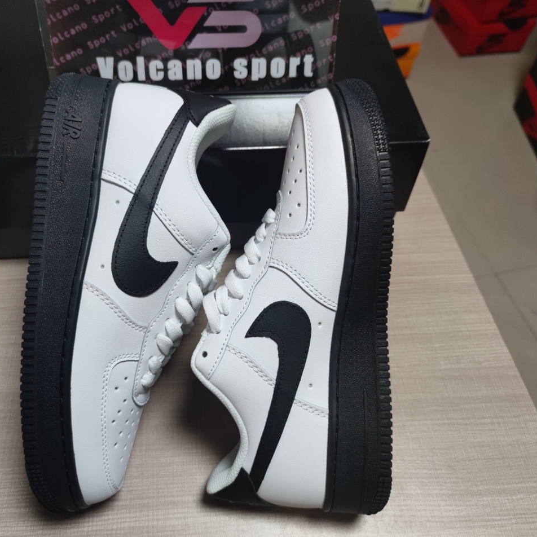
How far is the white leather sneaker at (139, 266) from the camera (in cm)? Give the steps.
Edges: (139, 84), (103, 500)
True size parallel to the image plane ≈ 27.7 cm
Apparent size = sqrt((139 - 103)^2 + (500 - 84)^2) = 418 px
Focal length ≈ 500 px
Depth = focal length * true size / apparent size = 500 * 27.7 / 418 = 33.1 cm
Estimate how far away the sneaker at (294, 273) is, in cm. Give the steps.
Edges: (310, 92), (307, 508)
True size parallel to the image plane ≈ 28.4 cm
Apparent size = sqrt((310 - 307)^2 + (508 - 92)^2) = 416 px
Depth = focal length * true size / apparent size = 500 * 28.4 / 416 = 34.1 cm
